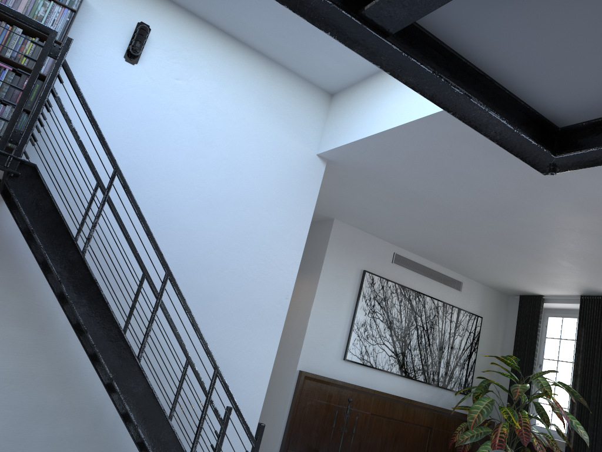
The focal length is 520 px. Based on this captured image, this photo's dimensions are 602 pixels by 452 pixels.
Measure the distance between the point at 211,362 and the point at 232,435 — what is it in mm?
1287

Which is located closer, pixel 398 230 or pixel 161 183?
pixel 161 183

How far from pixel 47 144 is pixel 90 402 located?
1987 mm

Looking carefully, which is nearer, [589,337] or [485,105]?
[485,105]

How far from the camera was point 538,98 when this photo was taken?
1.16m

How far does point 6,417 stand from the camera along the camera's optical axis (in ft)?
12.0

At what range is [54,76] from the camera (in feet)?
10.5

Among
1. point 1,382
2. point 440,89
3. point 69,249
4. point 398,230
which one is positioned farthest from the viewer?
point 398,230

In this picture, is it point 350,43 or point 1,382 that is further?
point 1,382

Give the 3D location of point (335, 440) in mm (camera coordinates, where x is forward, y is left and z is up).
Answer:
(6880, -454, -3106)

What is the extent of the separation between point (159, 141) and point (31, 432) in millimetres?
2389

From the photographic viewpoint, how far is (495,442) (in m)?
6.59

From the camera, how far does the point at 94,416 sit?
12.9ft

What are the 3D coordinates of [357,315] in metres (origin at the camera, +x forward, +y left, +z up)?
(7.30, -0.79, -1.55)

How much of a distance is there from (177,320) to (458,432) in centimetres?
514

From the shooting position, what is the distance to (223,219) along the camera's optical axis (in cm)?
468

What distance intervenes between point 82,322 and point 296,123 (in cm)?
285

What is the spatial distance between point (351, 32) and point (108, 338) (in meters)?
2.87

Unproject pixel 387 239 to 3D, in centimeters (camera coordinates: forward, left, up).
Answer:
(764, -127, -50)

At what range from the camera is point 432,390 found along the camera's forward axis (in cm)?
793

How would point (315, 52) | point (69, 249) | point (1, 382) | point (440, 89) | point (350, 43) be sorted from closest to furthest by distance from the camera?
point (350, 43), point (440, 89), point (69, 249), point (1, 382), point (315, 52)

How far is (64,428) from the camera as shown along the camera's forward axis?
3827 mm

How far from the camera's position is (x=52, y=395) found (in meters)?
3.81
